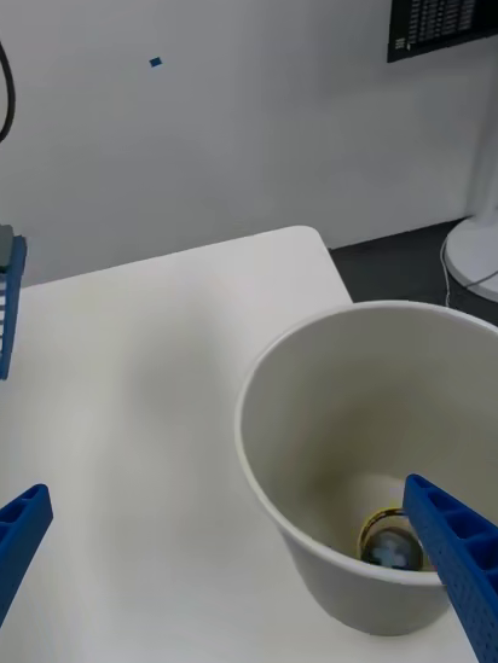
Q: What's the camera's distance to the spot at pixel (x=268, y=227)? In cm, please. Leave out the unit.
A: 187.3
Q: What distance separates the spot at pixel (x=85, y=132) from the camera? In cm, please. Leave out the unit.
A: 148.4
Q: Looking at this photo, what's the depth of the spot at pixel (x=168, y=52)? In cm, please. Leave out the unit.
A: 139.3
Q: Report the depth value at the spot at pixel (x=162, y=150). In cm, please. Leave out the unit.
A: 157.7
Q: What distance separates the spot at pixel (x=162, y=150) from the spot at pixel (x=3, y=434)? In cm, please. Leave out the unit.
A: 120.4
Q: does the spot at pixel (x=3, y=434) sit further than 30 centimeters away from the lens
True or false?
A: true
